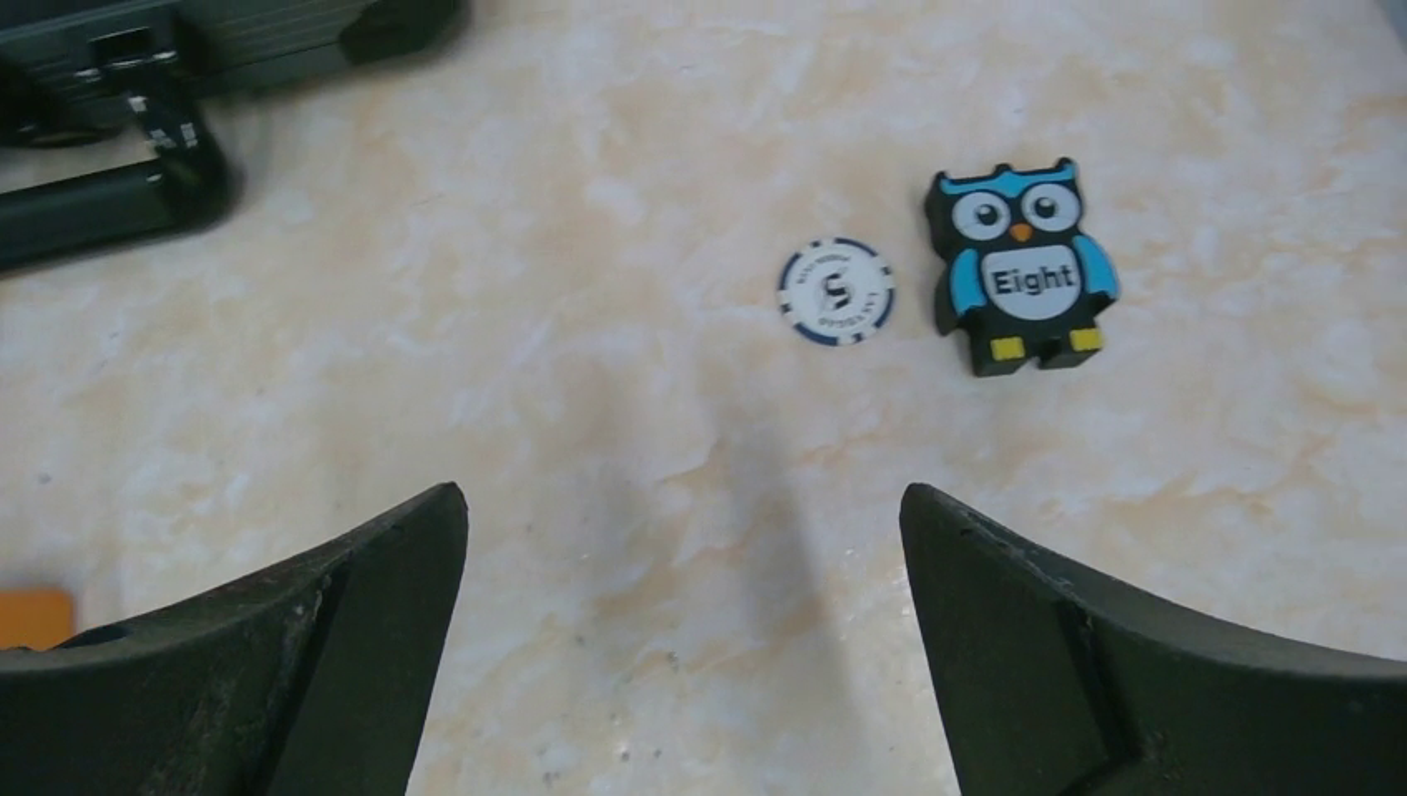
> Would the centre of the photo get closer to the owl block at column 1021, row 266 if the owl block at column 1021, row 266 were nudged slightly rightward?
No
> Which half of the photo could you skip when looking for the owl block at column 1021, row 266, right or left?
Left
